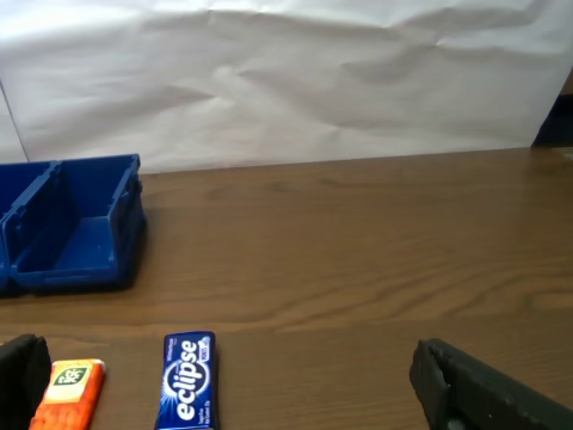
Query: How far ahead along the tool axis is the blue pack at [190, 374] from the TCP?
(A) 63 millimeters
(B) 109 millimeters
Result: (B)
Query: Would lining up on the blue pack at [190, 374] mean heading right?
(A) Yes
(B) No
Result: (B)
